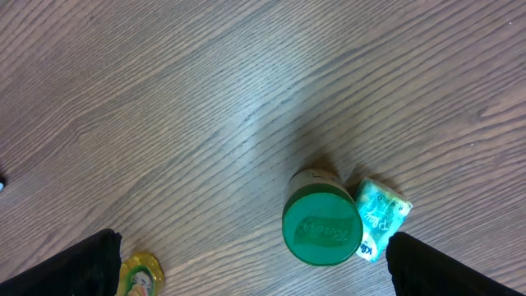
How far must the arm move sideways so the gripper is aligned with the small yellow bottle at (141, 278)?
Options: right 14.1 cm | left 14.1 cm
left 14.1 cm
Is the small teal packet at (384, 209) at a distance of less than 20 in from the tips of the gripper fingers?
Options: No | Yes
Yes
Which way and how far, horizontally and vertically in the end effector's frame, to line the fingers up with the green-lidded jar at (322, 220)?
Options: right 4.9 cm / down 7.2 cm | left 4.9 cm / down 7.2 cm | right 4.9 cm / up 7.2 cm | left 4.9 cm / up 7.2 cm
right 4.9 cm / down 7.2 cm
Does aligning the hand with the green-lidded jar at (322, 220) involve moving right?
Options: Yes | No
Yes
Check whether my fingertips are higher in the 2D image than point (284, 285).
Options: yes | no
yes
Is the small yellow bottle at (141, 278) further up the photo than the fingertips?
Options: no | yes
no
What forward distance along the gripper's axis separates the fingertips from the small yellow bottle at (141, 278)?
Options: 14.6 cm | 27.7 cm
14.6 cm
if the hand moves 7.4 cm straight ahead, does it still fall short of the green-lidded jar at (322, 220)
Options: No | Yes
Yes
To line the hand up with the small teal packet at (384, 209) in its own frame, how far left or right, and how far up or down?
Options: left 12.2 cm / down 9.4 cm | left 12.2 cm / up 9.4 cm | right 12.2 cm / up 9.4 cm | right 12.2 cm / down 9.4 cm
right 12.2 cm / down 9.4 cm
